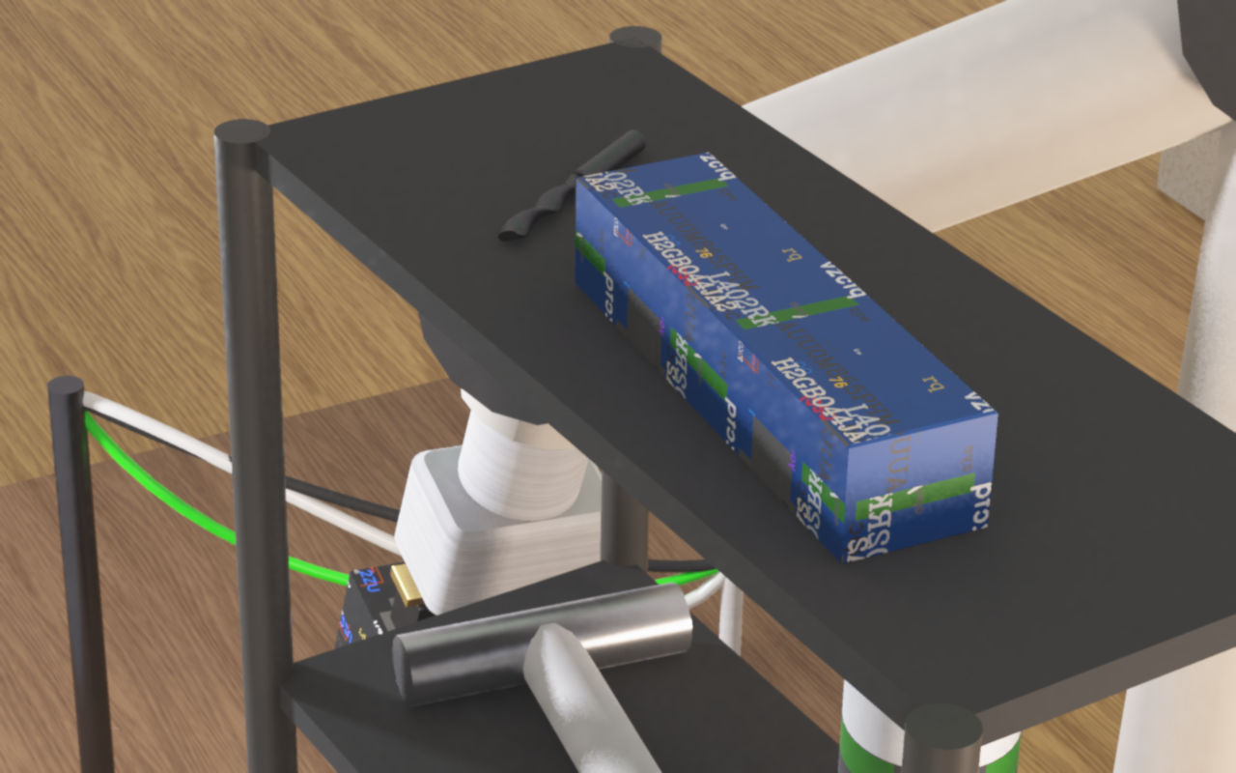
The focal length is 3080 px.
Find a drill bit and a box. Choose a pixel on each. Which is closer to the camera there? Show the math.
Drill bit: pixel (564, 191), depth ≈ 100.3 cm
Box: pixel (785, 357), depth ≈ 84.8 cm
Depths: 84.8 < 100.3
Answer: box
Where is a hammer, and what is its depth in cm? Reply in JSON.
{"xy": [555, 665], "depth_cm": 113.1}
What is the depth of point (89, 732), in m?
1.721
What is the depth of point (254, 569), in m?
1.131
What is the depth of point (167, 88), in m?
4.596
